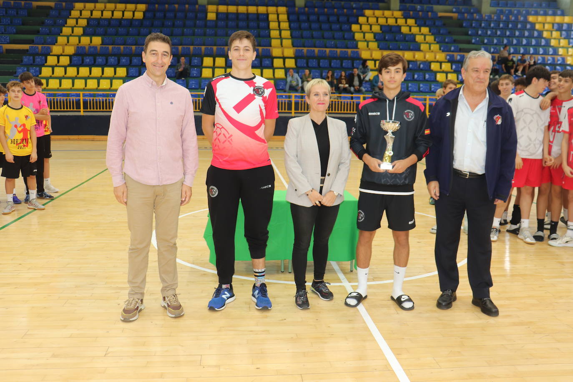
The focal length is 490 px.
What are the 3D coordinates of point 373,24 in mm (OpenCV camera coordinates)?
(3741, -7116, 20781)

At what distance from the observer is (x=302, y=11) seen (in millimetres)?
20984

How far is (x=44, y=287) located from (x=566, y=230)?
17.8 ft

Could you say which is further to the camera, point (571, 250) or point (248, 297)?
point (571, 250)

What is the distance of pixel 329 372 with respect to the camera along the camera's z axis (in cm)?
269

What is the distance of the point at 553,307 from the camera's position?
362 cm

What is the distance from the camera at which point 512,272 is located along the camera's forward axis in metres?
4.38

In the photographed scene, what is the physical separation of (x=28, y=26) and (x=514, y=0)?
72.8ft

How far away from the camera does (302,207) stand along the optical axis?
3.44 m

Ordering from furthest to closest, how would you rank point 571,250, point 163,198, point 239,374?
point 571,250, point 163,198, point 239,374

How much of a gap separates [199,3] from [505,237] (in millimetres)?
19251

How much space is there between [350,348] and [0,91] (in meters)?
5.37

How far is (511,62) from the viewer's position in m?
16.7

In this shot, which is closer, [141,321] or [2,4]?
[141,321]

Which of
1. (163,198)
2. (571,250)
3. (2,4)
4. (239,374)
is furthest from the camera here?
(2,4)

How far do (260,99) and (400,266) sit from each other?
1.60 meters

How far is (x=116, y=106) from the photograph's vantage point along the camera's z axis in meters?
3.06

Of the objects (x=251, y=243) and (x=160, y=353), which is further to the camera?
(x=251, y=243)

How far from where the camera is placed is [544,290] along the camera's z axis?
3.98m

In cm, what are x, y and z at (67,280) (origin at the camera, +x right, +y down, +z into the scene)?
(-182, 74, 403)

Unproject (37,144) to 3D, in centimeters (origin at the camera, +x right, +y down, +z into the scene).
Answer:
(-350, -65, 682)

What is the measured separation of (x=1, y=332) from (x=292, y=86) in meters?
13.6

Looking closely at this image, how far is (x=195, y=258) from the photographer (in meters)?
4.70
